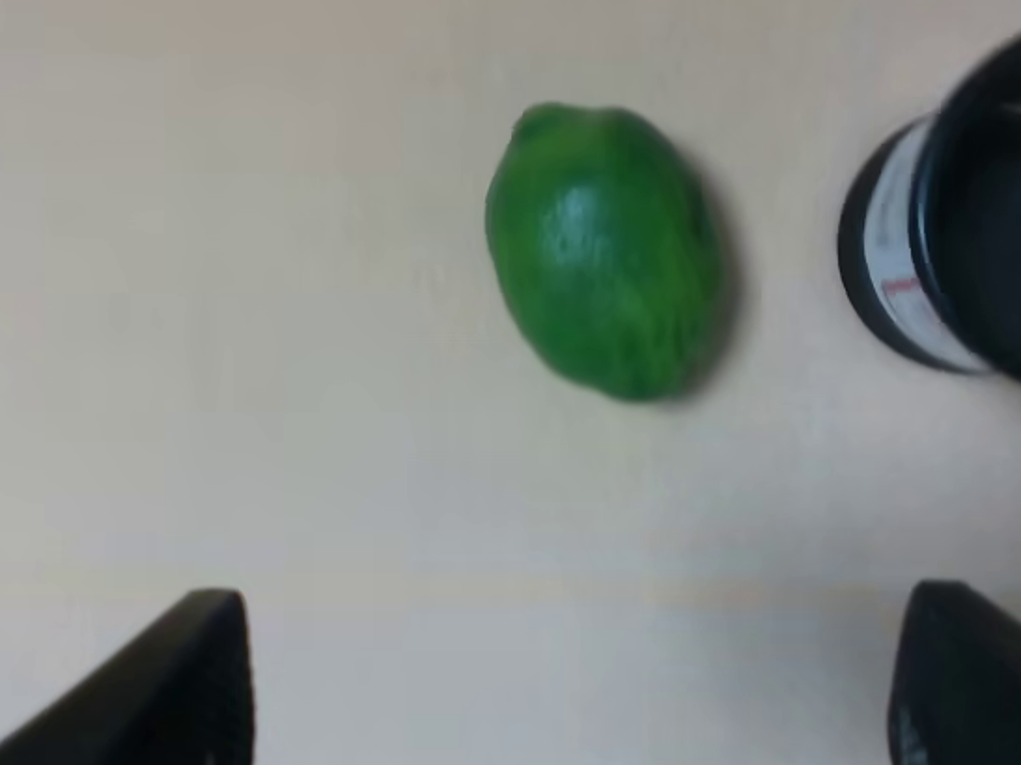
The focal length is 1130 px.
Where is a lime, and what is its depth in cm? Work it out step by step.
Position in the image: (607, 249)
Edge pixels: (605, 109), (605, 394)
Size in pixels = 394 - 109 = 285 px
Real size ≈ 7.2 cm
Depth = focal length · real size / size in pixels = 1130 · 7.2 / 285 = 28.5 cm
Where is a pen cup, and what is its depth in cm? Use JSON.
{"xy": [1008, 215], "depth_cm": 24.3}
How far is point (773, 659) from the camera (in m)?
0.327
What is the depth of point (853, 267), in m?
0.303
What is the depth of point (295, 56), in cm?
32.7
